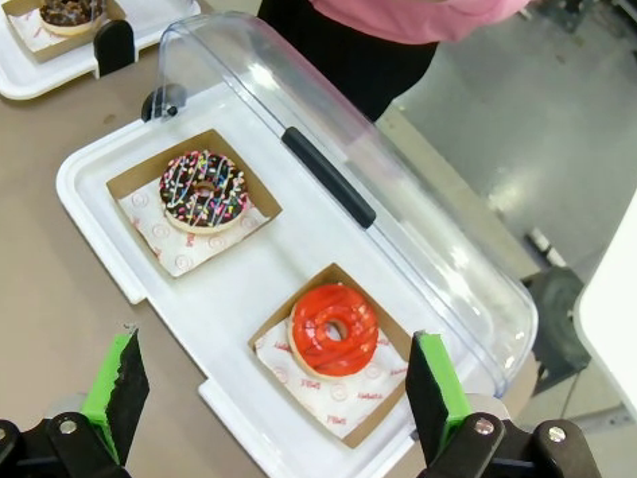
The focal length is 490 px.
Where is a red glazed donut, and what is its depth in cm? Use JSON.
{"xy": [336, 307], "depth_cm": 47.1}
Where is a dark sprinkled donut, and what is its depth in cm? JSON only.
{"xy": [69, 7], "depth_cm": 60.7}
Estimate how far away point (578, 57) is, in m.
2.784
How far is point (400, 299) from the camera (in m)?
0.527
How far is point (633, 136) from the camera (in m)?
2.541
